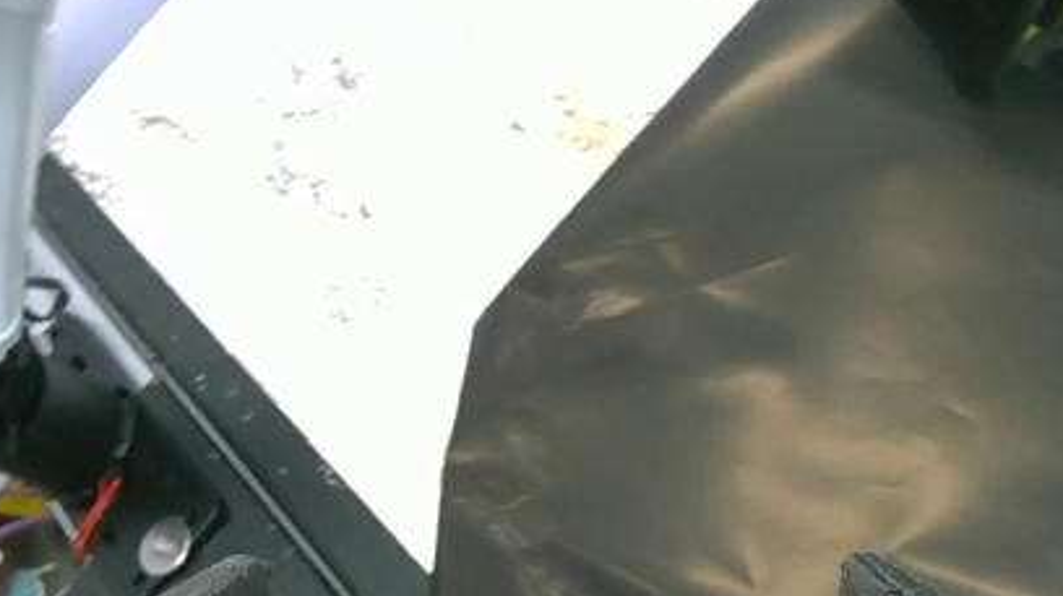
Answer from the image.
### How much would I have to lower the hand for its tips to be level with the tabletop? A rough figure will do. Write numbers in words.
Two hundred thirty-four millimetres.

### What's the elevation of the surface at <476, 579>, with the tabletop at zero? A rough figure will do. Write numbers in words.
Twenty-one millimetres.

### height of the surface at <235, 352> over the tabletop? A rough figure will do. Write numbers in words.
Zero millimetres.

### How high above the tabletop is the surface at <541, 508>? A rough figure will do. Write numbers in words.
Seventeen millimetres.

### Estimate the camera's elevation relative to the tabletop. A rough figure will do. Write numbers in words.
Three hundred sixty-six millimetres.

